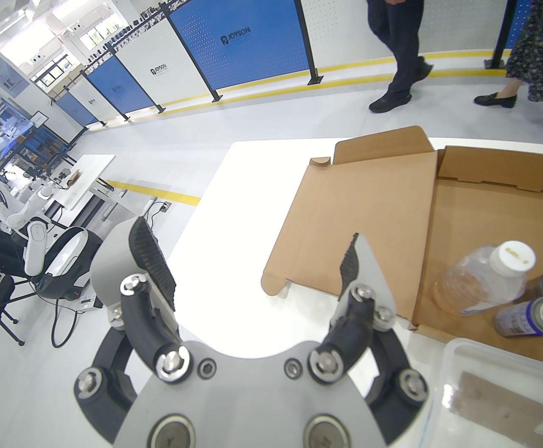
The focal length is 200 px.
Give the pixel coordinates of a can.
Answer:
(519, 317)

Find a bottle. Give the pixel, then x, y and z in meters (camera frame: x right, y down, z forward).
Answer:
(479, 281), at (0.239, 0.059, 0.201)

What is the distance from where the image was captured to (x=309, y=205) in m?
0.475

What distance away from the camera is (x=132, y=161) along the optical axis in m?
2.992

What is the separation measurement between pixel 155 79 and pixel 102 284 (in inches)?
160.92

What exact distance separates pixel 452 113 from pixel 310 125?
39.96 inches

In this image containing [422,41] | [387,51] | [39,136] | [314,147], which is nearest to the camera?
[314,147]

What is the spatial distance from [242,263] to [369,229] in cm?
28.3

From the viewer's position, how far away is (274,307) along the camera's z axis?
414 mm

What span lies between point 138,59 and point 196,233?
370.6 centimetres

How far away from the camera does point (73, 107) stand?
445.1cm

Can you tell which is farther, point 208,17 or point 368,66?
point 208,17

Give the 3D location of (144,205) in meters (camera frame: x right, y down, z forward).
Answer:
(-1.269, -0.236, 2.265)

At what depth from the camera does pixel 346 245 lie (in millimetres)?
382

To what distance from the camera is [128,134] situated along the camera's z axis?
3656 mm

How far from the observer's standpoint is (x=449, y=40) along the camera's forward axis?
1.371 m

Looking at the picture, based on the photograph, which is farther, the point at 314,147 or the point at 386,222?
the point at 314,147

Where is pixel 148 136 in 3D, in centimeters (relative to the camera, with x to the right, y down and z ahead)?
(-173.3, -143.5, 318.6)

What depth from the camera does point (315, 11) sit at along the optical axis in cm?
159.9
